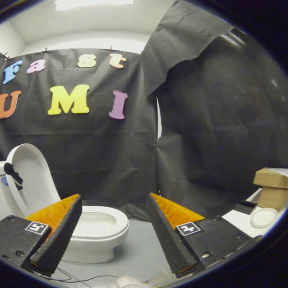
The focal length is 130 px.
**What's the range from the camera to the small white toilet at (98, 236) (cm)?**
Around 35.5 centimetres.

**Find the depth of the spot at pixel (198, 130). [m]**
It's 0.710 metres away.

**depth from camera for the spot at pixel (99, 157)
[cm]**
The camera is 114.0 centimetres from the spot at pixel (99, 157).

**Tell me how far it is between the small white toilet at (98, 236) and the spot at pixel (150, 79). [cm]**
Estimated: 127.2 centimetres.

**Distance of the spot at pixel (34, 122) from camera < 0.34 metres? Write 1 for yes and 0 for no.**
0

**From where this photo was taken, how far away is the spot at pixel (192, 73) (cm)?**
I'd estimate 62.7 centimetres.

